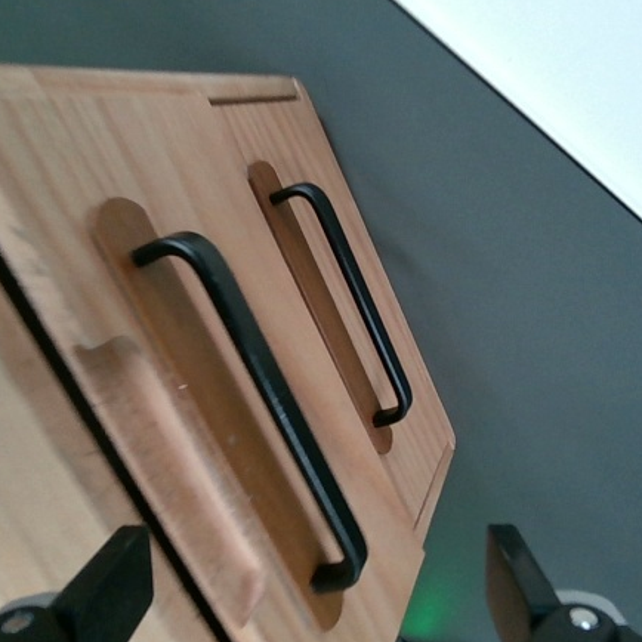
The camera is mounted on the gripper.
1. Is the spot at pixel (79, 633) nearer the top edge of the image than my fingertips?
No
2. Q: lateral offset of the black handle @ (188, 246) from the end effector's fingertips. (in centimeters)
4.9 cm to the left
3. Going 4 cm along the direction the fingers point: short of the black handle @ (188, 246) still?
Yes
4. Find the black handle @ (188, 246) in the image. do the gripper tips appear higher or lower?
Lower
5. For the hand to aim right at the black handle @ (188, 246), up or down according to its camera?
Up
